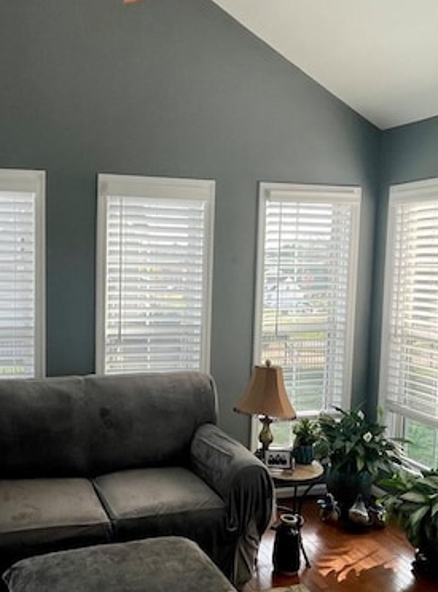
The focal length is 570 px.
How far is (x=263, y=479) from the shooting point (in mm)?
3047

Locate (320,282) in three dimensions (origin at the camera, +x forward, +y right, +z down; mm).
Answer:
(4473, 703, -94)

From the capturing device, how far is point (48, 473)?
3.15 metres

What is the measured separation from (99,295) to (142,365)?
0.58m

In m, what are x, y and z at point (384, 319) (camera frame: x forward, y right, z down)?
(4.56, 1.17, 0.18)

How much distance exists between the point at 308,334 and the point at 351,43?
77.5 inches

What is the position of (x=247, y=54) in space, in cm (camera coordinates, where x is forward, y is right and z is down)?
(405, 15, -164)

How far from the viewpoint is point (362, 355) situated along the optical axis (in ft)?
15.3

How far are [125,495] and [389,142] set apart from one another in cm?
319

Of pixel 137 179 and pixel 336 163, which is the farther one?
pixel 336 163

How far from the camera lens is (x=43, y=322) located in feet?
11.6

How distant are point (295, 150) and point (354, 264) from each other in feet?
3.16

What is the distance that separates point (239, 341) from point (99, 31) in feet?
7.48

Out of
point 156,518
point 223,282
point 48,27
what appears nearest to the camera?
point 156,518

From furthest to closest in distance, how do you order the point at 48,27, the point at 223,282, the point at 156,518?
the point at 223,282 → the point at 48,27 → the point at 156,518

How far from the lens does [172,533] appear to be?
9.50 ft

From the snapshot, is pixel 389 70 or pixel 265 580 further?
pixel 389 70

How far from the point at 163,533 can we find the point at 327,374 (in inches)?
81.6

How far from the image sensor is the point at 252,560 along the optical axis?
3.10 meters

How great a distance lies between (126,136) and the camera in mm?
3723

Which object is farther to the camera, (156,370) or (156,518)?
(156,370)

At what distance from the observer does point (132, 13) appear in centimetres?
367

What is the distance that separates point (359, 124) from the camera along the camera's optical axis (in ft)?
14.8
